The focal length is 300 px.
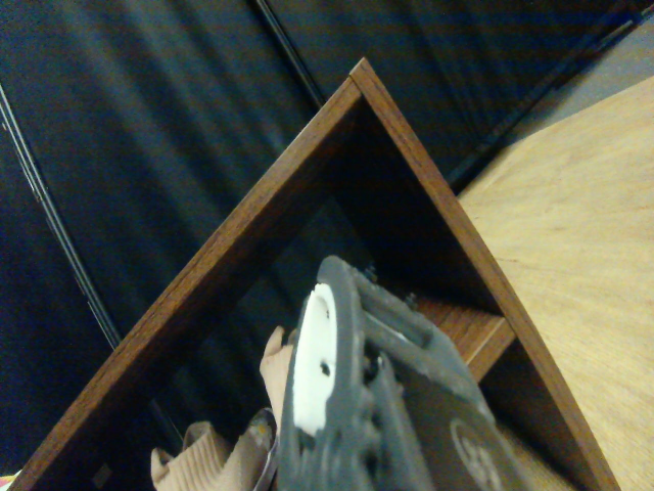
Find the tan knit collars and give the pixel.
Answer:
(221, 456)

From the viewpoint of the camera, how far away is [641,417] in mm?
205

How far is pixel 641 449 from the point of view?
19.0cm

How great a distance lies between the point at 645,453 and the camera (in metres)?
0.19
